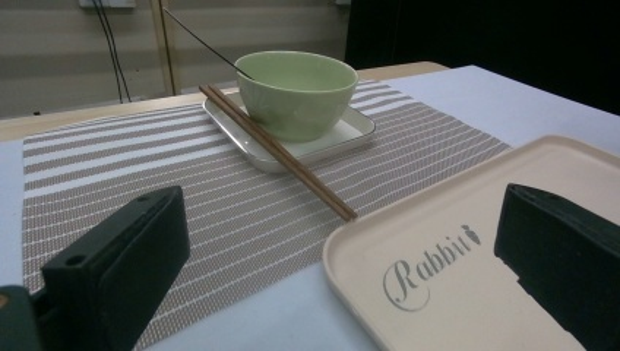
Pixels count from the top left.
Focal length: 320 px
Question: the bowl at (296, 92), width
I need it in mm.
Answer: It's about 100 mm across.

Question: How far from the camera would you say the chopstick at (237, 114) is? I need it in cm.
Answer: The camera is 32.0 cm from the chopstick at (237, 114).

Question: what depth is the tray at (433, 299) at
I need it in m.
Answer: Estimated at 0.193 m.

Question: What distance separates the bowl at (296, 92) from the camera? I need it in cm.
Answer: Looks like 26.5 cm.

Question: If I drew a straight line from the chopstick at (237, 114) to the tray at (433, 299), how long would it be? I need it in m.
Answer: Around 0.239 m.

